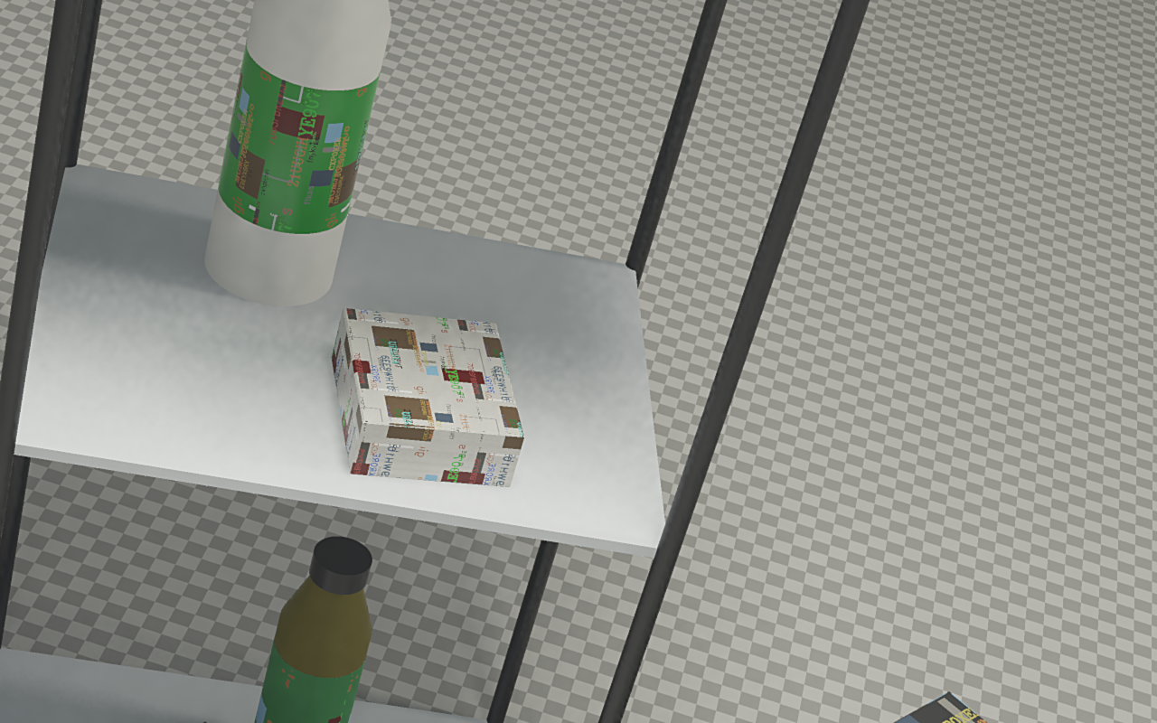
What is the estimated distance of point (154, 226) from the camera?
120.0cm

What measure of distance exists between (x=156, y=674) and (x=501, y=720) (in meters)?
0.193

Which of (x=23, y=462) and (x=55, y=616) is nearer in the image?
(x=23, y=462)

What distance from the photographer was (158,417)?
3.554ft

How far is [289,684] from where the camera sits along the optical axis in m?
1.315

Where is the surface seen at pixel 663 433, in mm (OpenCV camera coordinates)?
(57, 48, 1726)

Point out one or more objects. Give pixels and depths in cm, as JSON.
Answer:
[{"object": "box", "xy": [426, 399], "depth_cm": 109.1}]

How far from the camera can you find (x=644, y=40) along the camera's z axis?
219.2 cm

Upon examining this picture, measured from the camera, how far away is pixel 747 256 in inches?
76.44

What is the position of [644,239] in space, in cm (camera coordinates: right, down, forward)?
(3.3, -6.0, 126.1)

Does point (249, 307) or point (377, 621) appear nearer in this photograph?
point (249, 307)

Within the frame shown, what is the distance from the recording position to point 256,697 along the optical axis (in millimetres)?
1417

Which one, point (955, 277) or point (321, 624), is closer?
point (321, 624)

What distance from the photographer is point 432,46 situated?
2.090 m

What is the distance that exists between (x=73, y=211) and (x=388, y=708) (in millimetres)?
380

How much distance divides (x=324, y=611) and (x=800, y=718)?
14.03 inches

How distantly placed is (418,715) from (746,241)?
0.635m

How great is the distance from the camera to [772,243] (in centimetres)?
100.2
